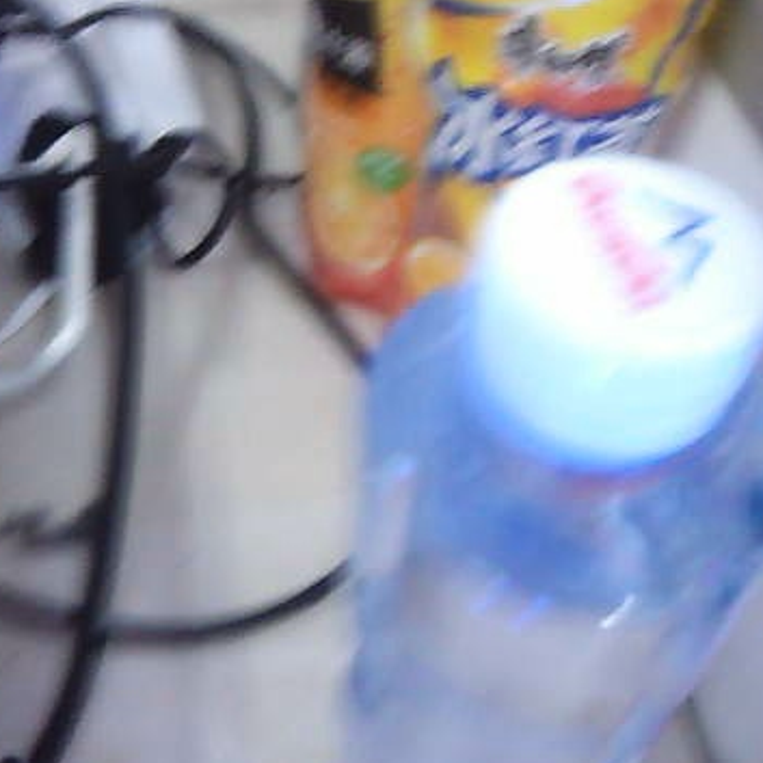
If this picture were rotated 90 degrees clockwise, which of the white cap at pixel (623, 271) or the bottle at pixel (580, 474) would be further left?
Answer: the bottle
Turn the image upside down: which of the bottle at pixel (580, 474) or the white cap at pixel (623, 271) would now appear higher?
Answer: the bottle
